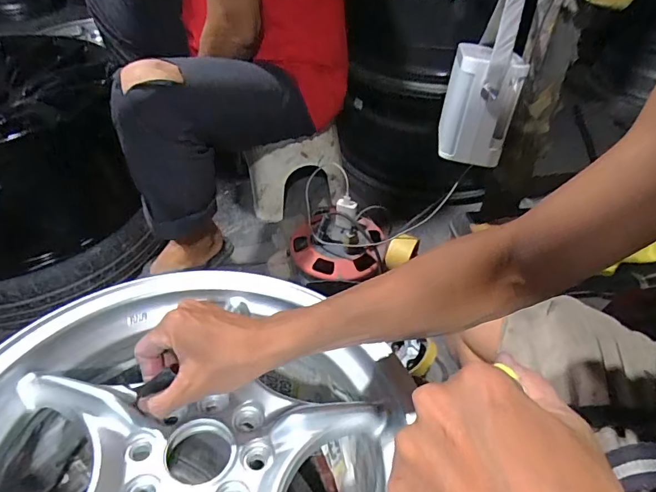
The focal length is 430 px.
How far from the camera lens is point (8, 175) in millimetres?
692

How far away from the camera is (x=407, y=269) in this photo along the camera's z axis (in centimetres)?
39.5

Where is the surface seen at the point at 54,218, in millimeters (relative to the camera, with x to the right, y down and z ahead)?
(-485, -49, 770)

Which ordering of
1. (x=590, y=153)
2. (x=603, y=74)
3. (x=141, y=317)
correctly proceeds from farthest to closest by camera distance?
1. (x=590, y=153)
2. (x=603, y=74)
3. (x=141, y=317)

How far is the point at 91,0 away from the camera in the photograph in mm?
885

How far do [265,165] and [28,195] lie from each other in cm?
45.9

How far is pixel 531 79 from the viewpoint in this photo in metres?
0.666

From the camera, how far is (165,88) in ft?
1.904

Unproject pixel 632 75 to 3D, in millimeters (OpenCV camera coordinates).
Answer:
(903, -505, 1247)

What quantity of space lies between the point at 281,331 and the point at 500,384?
0.224 metres

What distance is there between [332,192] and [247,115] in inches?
16.19

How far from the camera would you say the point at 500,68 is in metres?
0.616

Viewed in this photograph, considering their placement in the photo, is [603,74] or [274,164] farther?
[603,74]

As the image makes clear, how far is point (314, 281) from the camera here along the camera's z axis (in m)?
0.842

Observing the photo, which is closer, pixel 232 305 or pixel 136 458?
pixel 136 458

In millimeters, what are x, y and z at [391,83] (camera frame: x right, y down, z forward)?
(136, -343, 902)

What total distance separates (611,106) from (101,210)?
4.768 ft

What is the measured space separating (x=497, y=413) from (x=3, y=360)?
42.6cm

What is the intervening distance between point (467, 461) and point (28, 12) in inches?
79.52

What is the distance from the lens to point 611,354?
479mm

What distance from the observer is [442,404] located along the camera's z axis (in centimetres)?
18.3

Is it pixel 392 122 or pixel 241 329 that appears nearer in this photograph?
pixel 241 329

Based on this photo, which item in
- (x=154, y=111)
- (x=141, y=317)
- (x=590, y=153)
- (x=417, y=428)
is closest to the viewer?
(x=417, y=428)
